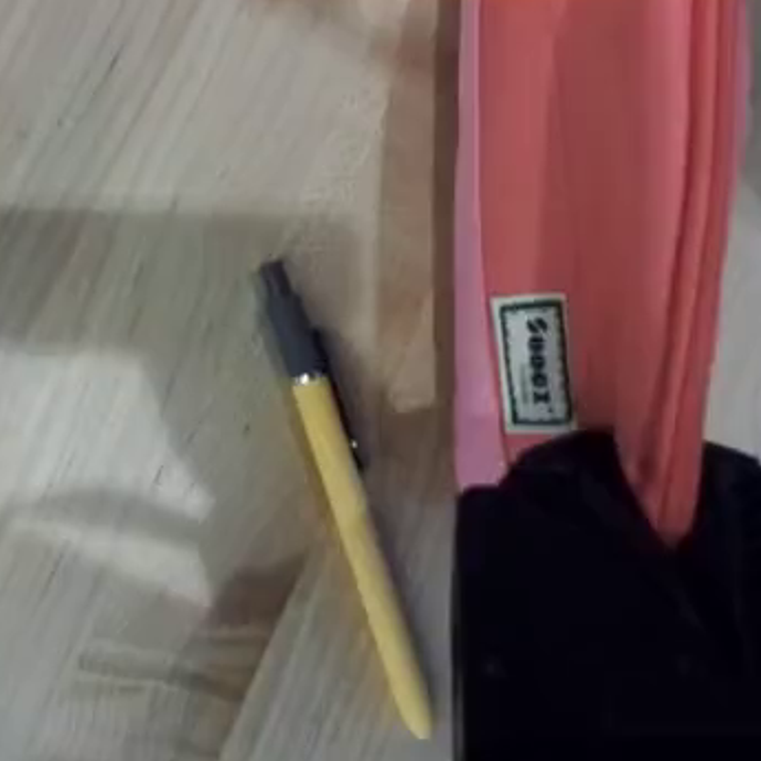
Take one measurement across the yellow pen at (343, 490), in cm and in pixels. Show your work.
True size ≈ 14.7 cm
Opposite edges: (273, 261), (419, 737)
Apparent size = √((419 - 273)² + (737 - 261)²) = 498 px
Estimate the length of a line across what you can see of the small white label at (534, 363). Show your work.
True size ≈ 1.7 cm
Opposite edges: (499, 366), (567, 361)
Apparent size = √((567 - 499)² + (366 - 361)²) = 68 px
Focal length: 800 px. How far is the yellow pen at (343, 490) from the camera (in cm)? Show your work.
Distance = focal length · true size / apparent size = 800 · 14.7 / 498 = 23.6 cm
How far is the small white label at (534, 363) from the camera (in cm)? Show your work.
Distance = focal length · true size / apparent size = 800 · 1.7 / 68 = 20.0 cm
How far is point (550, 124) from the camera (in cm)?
19.1
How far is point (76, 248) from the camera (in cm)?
20.6
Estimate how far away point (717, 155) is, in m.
0.167
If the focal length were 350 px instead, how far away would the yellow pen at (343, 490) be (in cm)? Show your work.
Distance = focal length · true size / apparent size = 350 · 14.7 / 498 = 10.3 cm
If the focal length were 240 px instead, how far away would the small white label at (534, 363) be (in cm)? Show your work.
Distance = focal length · true size / apparent size = 240 · 1.7 / 68 = 6.0 cm
